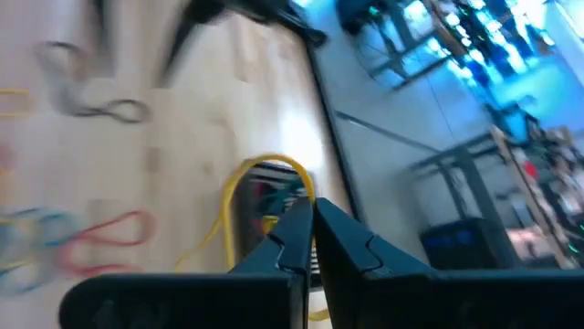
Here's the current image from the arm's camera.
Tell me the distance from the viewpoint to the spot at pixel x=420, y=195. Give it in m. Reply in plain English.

In this image, the depth of the spot at pixel x=420, y=195 is roughly 2.90 meters.

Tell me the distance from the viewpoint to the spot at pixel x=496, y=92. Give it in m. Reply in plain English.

In this image, the depth of the spot at pixel x=496, y=92 is roughly 3.74 meters.

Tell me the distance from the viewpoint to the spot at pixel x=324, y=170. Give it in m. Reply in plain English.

In this image, the depth of the spot at pixel x=324, y=170 is roughly 0.54 meters.

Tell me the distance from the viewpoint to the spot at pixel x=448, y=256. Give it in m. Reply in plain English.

In this image, the depth of the spot at pixel x=448, y=256 is roughly 2.39 meters.

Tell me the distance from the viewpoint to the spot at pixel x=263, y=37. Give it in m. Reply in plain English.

In this image, the depth of the spot at pixel x=263, y=37 is roughly 0.58 meters.

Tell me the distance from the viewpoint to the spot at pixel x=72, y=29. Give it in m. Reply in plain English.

In this image, the depth of the spot at pixel x=72, y=29 is roughly 0.32 meters.

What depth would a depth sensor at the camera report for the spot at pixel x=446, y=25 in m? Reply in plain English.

From the viewpoint of this photo, the spot at pixel x=446, y=25 is 3.15 meters away.

